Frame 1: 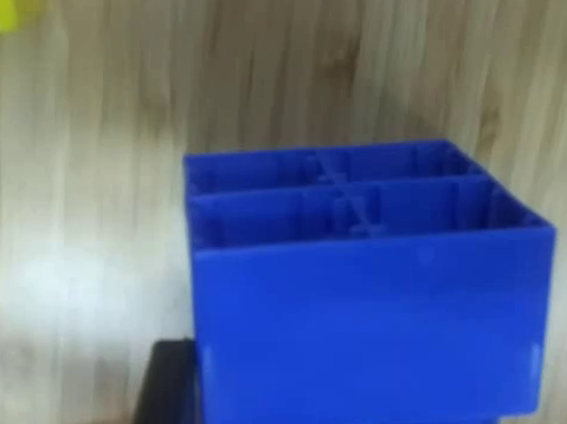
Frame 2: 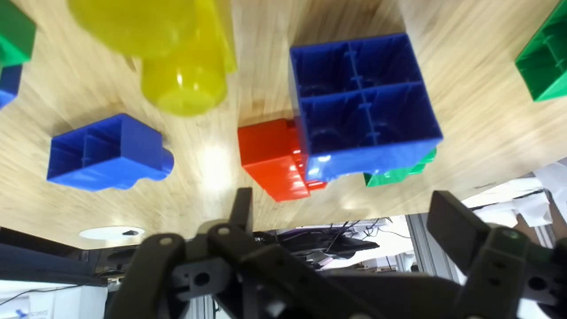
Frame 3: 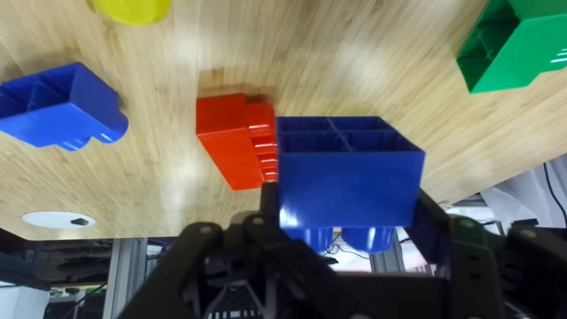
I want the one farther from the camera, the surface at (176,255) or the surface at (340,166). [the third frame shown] the surface at (340,166)
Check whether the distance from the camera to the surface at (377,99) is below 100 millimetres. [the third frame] no
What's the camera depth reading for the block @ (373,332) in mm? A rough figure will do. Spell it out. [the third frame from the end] one hundred forty-three millimetres
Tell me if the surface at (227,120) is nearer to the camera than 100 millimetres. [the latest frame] no
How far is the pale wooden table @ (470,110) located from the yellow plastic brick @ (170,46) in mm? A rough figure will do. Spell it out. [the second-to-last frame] two hundred fifty-seven millimetres
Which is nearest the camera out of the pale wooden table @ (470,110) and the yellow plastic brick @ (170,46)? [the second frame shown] the yellow plastic brick
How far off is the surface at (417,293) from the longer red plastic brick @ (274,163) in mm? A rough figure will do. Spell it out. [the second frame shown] one hundred fifty-nine millimetres
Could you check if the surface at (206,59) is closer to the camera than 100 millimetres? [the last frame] no
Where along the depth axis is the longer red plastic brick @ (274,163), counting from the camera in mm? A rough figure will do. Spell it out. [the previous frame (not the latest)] two hundred thirty-eight millimetres
